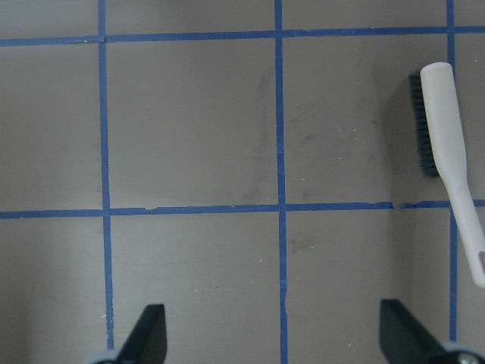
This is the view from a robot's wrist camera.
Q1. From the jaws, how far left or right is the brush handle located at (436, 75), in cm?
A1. 22.0 cm right.

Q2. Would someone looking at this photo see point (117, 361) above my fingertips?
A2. No.

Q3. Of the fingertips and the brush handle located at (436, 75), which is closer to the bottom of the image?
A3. The fingertips.

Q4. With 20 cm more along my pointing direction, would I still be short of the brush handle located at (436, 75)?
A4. Yes.

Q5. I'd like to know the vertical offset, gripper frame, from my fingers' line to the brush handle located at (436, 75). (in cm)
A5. 16.0 cm up.

